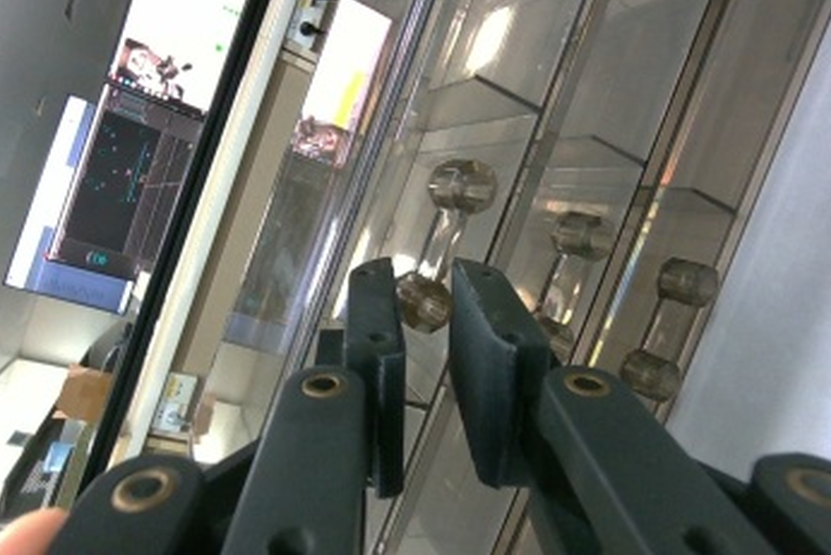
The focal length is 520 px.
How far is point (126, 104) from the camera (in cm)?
157.8
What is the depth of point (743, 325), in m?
0.134
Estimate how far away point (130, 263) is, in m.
1.579
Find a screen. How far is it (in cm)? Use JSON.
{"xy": [118, 169], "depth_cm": 155.9}
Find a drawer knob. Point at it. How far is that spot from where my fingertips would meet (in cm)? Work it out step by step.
Where the fingertips would meet: at (423, 301), depth ≈ 11.4 cm
Drawer knob: at (423, 301), depth ≈ 9.7 cm
Forward = object depth - fingertip depth = 9.7 - 11.4 = -1.7 cm
Right of the fingertips ≈ -0.1 cm
Down from the fingertips ≈ -0.1 cm
Distance = √(forward² + right² + down²) = √((-1.7)² + (-0.1)² + (-0.1)²) = 1.7 cm
